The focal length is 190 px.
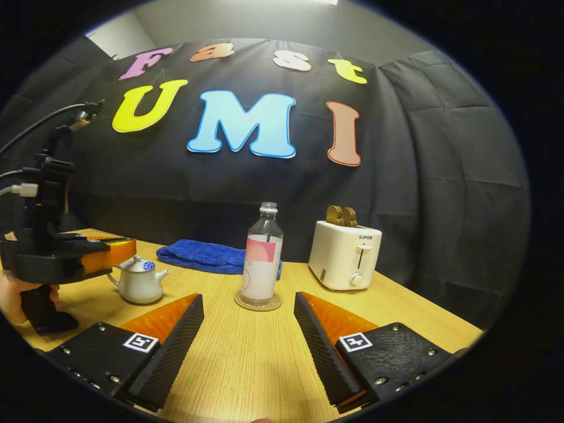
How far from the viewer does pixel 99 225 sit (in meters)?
0.461

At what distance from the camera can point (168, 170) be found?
19.97 inches

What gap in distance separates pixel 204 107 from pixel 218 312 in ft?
2.263

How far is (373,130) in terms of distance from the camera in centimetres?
65.7

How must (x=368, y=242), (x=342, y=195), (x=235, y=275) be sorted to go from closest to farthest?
(x=368, y=242) → (x=235, y=275) → (x=342, y=195)

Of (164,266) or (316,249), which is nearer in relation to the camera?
(164,266)

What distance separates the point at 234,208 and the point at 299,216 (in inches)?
8.32

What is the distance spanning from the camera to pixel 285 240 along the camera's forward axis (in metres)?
0.604

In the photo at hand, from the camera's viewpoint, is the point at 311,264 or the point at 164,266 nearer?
the point at 164,266

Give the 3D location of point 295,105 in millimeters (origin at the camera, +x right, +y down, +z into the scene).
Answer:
(71, -450, 594)

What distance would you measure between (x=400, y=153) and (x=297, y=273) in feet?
2.350

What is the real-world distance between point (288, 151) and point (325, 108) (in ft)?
0.947

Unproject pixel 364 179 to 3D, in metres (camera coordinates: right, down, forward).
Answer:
(0.320, -0.138, 0.654)

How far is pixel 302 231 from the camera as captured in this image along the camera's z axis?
0.612m

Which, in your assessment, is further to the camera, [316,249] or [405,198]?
[405,198]

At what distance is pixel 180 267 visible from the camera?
1.298 ft

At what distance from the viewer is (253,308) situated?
0.274 meters

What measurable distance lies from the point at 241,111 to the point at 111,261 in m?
0.621

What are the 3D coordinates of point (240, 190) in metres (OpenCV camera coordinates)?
(-0.126, -0.073, 0.558)

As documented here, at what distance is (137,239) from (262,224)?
0.533 metres

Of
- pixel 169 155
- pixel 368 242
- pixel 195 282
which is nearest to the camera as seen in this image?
pixel 195 282

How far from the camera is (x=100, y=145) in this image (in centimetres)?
42.8

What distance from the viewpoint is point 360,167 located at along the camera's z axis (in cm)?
65.0
